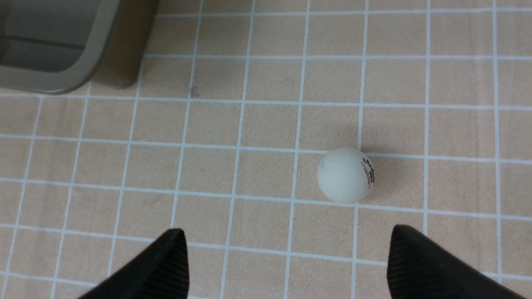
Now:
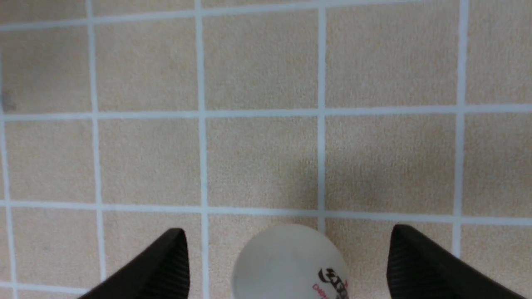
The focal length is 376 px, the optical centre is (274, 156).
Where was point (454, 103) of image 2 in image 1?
[424, 103]
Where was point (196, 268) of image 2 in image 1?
[289, 181]
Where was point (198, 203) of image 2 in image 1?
[294, 147]
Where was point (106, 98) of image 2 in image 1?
[250, 93]
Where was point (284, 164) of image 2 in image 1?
[341, 128]
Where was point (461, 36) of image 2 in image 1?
[427, 75]
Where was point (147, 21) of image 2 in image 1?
[277, 59]
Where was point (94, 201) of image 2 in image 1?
[235, 144]
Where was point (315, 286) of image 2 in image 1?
[361, 163]
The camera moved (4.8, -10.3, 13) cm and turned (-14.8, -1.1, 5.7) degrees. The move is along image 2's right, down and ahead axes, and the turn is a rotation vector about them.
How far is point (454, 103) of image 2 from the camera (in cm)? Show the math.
In image 1: (424, 103)
Lens distortion: small
Without the rotation = (424, 103) rotated by (14.8, 1.1, -5.7) degrees = (433, -20)
Disparity in y = -20 − 103 = -123 px
Pixels from centre = -20 − 156 = -176 px
Depth = (focal length × move down − pixels from centre × move ahead) / disparity = (376 × (-10.3) − (-176) × 13) / (-123) = (-3872.8 − (-2288)) / (-123) = -1584.8 / (-123) = 12.9 cm
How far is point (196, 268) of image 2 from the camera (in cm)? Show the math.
In image 1: (289, 181)
Lens distortion: small
Without the rotation = (289, 181) rotated by (14.8, 1.1, -5.7) degrees = (294, 81)
Disparity in y = 81 − 268 = -187 px
Pixels from centre = 81 − 156 = -75 px
Depth = (focal length × move down − pixels from centre × move ahead) / disparity = (376 × (-10.3) − (-75) × 13) / (-187) = (-3872.8 − (-975)) / (-187) = -2897.8 / (-187) = 15.5 cm
